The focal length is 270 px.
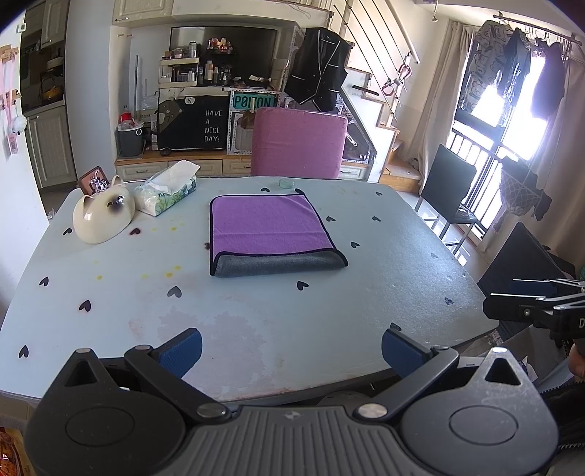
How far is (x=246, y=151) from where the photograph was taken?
2170mm

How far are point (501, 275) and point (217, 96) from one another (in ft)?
7.406

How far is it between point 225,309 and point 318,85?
2.036 meters

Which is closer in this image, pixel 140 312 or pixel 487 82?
pixel 140 312

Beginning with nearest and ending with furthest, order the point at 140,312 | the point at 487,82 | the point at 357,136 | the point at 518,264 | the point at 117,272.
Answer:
the point at 140,312 < the point at 117,272 < the point at 518,264 < the point at 487,82 < the point at 357,136

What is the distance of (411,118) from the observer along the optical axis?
2640mm

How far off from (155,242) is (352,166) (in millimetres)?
2365

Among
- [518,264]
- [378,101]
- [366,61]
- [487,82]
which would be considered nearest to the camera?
[518,264]

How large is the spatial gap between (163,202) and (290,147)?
1589 millimetres

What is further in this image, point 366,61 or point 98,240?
point 366,61

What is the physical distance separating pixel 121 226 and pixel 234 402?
1.610ft

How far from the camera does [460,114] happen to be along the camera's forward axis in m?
2.206

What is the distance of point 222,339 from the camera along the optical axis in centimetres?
43.4

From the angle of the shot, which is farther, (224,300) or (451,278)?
(451,278)

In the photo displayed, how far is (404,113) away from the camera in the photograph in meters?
2.597

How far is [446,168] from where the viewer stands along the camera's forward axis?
5.318 ft

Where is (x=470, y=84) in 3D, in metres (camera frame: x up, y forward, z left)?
(1.421, 1.423, -1.390)

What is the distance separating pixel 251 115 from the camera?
6.370ft

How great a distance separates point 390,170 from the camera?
8.862ft

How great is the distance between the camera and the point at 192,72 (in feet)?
5.430

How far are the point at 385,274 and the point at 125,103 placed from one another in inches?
101.80

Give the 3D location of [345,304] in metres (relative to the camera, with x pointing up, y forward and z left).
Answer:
(-0.073, 0.535, -0.107)

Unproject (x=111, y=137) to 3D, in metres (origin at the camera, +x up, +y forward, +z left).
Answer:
(1.081, 1.714, 1.500)
